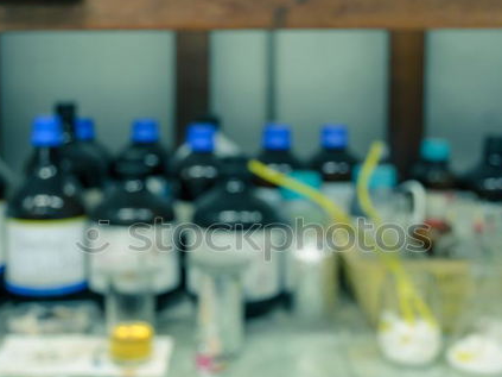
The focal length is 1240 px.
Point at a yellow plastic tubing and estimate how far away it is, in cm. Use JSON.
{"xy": [340, 215], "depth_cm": 169.2}
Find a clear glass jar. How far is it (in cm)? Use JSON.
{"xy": [495, 319], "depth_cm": 154.3}
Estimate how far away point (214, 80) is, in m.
2.027
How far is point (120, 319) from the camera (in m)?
1.591
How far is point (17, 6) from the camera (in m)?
1.385
